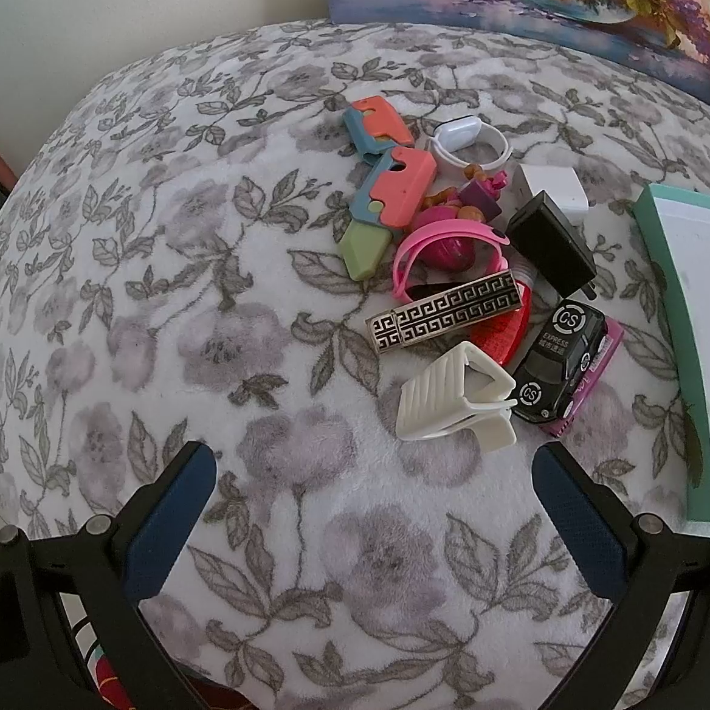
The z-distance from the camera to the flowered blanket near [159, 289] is 24 cm.
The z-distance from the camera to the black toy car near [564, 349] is 16 cm.
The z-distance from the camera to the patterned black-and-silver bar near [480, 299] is 18 cm.
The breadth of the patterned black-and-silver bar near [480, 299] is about 2 cm.
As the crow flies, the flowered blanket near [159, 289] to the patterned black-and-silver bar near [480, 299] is 22 cm.
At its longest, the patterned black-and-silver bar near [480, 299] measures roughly 8 cm.
